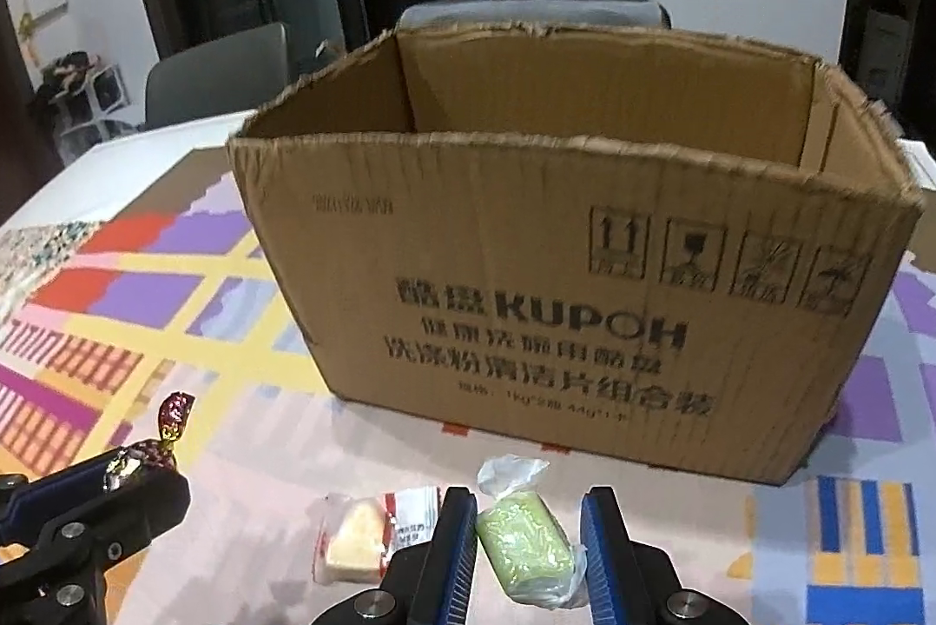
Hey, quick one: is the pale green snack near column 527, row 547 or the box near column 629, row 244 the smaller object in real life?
The pale green snack
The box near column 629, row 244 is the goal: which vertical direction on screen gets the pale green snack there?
Up
